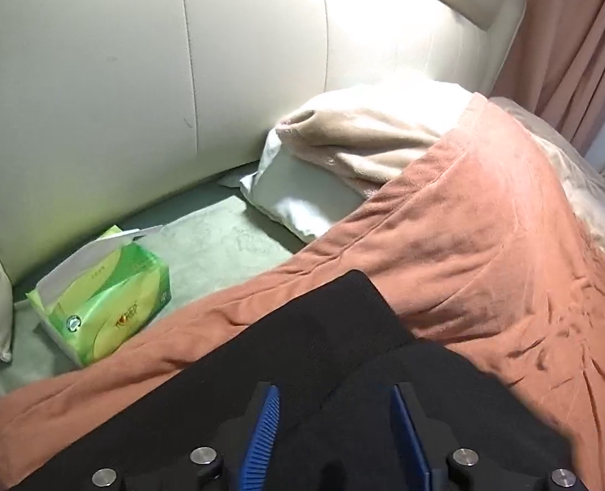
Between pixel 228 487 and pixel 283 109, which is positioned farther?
pixel 283 109

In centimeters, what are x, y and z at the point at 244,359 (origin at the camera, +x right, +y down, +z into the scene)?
(-3.6, 6.7, 19.4)

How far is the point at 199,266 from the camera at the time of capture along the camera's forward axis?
1.235 feet

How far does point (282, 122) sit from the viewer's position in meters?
0.389

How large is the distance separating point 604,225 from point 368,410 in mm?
910

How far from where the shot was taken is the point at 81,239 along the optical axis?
1.038 ft

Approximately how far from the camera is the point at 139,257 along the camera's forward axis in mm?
289

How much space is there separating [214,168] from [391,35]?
406mm

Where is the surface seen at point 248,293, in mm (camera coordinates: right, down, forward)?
(-54, 48, 337)

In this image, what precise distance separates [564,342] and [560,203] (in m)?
0.320

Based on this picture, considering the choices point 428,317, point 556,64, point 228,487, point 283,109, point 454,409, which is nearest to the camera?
point 228,487

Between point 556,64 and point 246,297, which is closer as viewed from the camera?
point 246,297

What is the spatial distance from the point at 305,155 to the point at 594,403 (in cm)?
53.6

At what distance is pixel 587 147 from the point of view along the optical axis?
3.215 ft

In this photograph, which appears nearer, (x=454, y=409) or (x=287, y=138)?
(x=454, y=409)

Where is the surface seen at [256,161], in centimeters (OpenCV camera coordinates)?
(-6.8, -12.6, 49.1)

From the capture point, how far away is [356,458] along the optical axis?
5.50 inches

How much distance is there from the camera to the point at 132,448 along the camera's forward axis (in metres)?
0.136

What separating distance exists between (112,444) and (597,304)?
76.1 cm

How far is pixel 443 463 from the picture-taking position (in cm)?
6.3

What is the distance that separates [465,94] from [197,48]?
0.521m

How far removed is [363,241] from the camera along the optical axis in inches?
13.66

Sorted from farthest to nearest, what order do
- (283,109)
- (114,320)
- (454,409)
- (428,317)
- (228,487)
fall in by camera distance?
(283,109) → (428,317) → (114,320) → (454,409) → (228,487)
